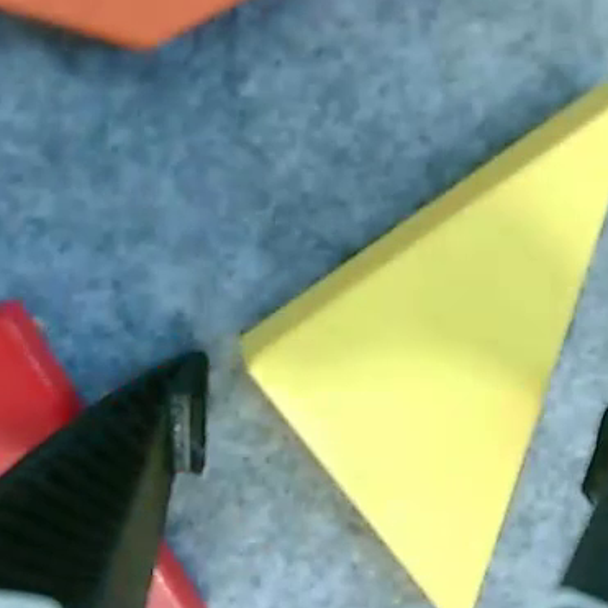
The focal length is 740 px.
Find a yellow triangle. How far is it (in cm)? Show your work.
Location: (408, 366)
Edges: (323, 280), (556, 358)
Span in the image = √((556 - 323)² + (358 - 280)²) = 246 px
True span ≈ 3.9 cm
Depth = focal length · true span / span in the image = 740 · 3.9 / 246 = 11.7 cm
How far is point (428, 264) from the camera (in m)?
0.108
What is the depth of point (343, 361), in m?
0.110
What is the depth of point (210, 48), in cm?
10.2
